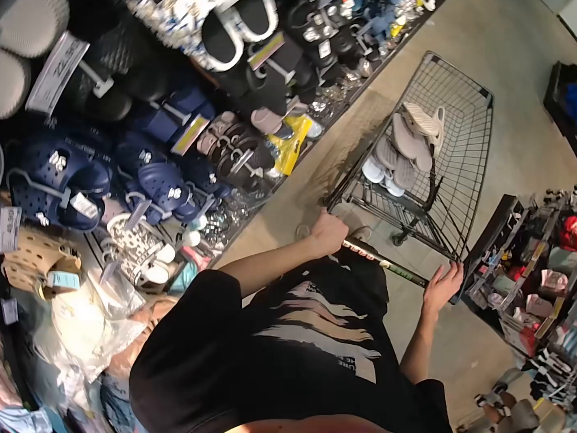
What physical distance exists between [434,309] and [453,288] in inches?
3.66

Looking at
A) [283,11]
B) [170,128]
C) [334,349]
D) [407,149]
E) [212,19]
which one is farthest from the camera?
[407,149]

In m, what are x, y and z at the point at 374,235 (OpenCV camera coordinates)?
(0.529, 0.122, 1.483)

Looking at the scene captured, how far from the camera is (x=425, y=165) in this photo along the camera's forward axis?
3.164 ft

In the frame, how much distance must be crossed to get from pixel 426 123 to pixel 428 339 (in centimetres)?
81.1

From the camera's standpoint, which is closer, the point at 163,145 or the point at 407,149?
the point at 163,145

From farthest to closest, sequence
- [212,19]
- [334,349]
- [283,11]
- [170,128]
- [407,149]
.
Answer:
[407,149] → [170,128] → [283,11] → [212,19] → [334,349]

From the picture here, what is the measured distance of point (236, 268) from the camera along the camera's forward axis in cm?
50.5

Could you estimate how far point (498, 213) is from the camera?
1.424 meters

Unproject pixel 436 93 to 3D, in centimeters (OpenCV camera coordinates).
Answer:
(71.6, -58.9, 94.6)

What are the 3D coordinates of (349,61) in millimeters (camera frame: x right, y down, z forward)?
(273, -699, 946)

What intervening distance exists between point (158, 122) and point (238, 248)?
1.147 m

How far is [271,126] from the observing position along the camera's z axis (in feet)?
3.209

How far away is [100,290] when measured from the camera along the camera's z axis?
55.8 cm

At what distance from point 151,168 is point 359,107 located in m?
1.346

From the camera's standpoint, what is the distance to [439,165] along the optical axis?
105.7 cm

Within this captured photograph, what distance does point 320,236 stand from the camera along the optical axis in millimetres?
585

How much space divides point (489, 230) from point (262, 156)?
5.324 feet

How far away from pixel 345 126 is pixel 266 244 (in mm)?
901

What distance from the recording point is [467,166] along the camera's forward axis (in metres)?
0.802

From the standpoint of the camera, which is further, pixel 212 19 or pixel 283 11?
pixel 283 11

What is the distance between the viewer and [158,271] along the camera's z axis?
2.599ft
